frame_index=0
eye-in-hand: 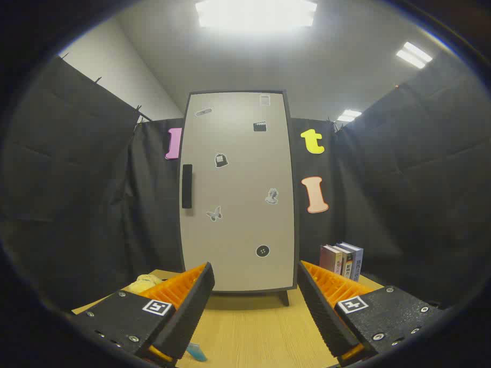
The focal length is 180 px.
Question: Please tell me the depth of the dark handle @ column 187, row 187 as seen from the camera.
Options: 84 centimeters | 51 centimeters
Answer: 51 centimeters

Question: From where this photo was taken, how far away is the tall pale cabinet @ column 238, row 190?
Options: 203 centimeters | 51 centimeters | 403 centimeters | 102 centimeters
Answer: 51 centimeters

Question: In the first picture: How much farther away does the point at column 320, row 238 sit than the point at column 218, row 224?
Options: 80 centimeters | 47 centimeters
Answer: 80 centimeters

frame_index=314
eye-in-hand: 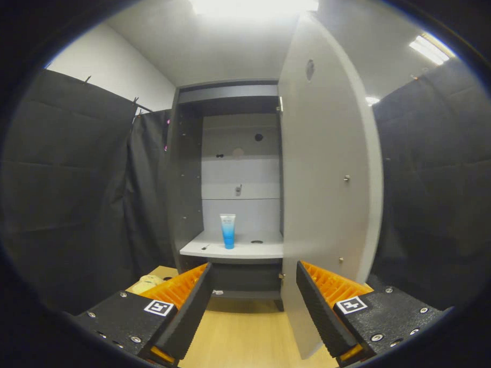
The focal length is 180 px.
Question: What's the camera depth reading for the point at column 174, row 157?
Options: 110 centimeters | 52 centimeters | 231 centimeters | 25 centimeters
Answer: 52 centimeters

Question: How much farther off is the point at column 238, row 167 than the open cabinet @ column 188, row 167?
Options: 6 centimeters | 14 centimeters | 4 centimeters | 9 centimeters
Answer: 14 centimeters

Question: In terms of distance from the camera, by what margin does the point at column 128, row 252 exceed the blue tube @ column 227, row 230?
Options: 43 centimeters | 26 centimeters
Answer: 43 centimeters

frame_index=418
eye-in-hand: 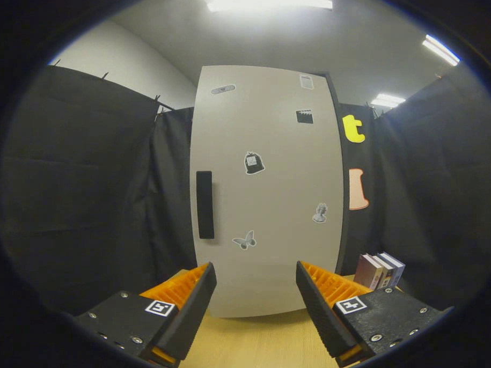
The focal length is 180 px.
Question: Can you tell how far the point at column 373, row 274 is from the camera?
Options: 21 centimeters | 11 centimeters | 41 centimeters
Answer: 41 centimeters

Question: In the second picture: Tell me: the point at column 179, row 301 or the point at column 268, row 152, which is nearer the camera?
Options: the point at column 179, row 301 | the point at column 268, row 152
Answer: the point at column 179, row 301

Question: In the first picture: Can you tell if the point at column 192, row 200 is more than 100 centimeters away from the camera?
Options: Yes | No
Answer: No

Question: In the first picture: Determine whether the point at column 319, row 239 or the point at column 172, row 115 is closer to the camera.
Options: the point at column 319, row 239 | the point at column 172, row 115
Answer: the point at column 319, row 239

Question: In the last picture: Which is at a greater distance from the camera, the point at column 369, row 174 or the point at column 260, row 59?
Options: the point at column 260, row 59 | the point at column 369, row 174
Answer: the point at column 260, row 59

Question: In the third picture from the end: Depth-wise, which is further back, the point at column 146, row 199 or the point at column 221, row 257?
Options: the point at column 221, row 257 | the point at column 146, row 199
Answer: the point at column 146, row 199

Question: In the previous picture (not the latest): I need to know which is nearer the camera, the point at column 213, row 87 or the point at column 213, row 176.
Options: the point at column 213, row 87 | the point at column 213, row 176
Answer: the point at column 213, row 87

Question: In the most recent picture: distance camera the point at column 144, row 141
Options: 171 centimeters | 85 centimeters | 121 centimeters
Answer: 121 centimeters

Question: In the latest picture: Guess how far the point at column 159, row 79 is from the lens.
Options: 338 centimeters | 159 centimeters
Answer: 159 centimeters

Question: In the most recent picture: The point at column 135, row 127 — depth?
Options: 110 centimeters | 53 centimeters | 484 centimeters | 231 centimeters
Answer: 110 centimeters

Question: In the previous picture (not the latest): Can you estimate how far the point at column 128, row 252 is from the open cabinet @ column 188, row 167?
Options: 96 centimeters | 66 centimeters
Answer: 96 centimeters

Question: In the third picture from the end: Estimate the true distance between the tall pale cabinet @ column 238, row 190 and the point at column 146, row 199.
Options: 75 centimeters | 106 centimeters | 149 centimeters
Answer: 106 centimeters

